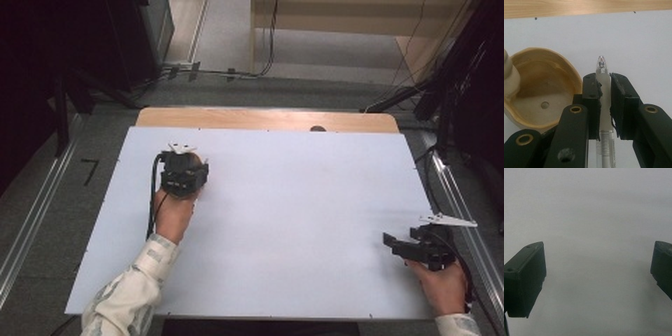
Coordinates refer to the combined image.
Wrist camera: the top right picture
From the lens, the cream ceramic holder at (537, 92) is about 19 cm away.
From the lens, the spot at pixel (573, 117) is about 7 cm away.
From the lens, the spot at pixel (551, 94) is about 20 cm away.
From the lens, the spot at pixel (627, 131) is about 8 cm away.
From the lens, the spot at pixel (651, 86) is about 23 cm away.
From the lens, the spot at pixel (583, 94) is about 8 cm away.
